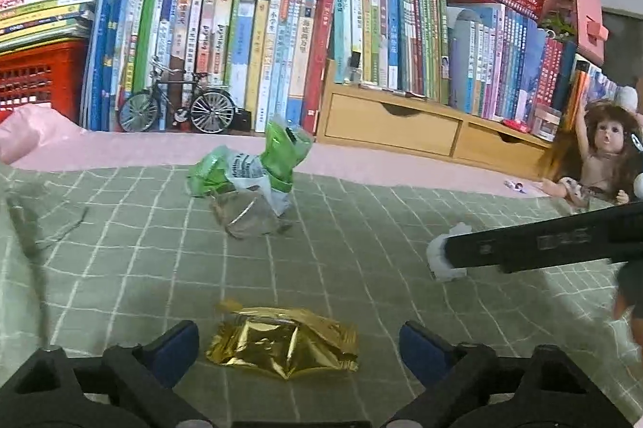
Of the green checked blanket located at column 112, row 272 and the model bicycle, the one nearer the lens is the green checked blanket.
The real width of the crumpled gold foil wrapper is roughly 33 mm.
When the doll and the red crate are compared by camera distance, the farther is the doll.
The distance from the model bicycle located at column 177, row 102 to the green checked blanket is 360 mm.
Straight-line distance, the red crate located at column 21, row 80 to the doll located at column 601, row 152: 964 mm.
